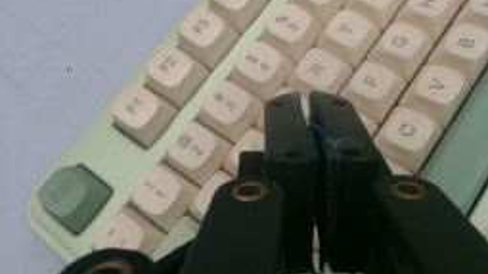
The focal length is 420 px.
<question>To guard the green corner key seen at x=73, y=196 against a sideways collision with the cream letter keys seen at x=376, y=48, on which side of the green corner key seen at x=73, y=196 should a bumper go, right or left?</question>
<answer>Right.</answer>
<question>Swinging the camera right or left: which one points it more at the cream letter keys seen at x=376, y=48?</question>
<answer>Right.</answer>
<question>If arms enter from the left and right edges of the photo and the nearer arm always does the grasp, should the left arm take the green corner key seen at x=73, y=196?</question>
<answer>Yes.</answer>
